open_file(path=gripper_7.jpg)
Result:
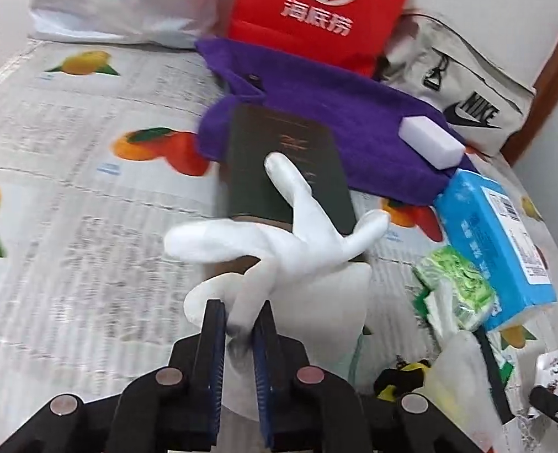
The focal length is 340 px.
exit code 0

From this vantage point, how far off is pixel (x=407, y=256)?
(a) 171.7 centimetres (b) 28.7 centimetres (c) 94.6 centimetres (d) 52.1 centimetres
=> (b) 28.7 centimetres
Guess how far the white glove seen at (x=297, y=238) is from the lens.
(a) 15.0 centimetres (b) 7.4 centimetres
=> (a) 15.0 centimetres
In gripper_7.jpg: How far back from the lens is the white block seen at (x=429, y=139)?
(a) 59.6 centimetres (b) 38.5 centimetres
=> (b) 38.5 centimetres
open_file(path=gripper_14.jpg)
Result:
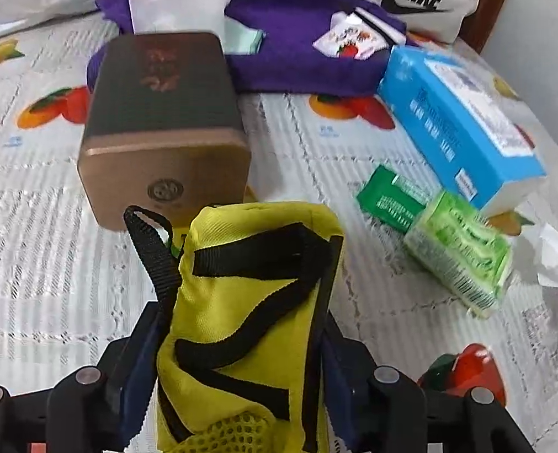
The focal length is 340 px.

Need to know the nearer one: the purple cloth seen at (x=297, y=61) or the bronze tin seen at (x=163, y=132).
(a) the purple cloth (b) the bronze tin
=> (b) the bronze tin
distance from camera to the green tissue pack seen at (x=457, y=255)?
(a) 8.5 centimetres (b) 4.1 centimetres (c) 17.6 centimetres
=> (c) 17.6 centimetres
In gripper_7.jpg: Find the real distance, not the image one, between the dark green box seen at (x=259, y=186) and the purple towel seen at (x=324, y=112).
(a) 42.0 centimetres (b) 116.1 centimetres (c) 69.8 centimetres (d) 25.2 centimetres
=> (d) 25.2 centimetres
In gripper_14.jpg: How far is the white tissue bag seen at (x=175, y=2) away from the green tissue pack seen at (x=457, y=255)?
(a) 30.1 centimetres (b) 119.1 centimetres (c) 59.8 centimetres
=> (a) 30.1 centimetres
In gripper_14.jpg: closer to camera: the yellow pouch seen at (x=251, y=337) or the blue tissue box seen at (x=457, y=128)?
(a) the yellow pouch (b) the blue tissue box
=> (a) the yellow pouch
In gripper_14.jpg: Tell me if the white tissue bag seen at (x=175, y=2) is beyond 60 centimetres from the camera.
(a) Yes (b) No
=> (b) No
